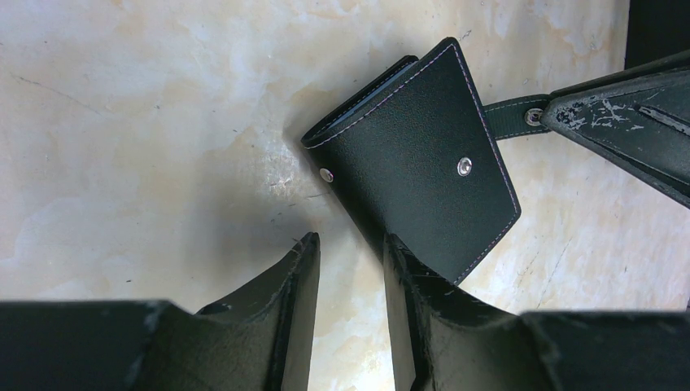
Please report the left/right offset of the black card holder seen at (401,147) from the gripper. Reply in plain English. That's 2.1 cm right.
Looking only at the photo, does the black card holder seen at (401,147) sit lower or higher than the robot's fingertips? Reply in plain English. In the photo, the black card holder seen at (401,147) appears higher than the robot's fingertips.
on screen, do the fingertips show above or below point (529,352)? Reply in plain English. The fingertips appear above point (529,352) in the image.
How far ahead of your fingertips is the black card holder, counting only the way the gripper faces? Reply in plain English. 2.7 cm more.
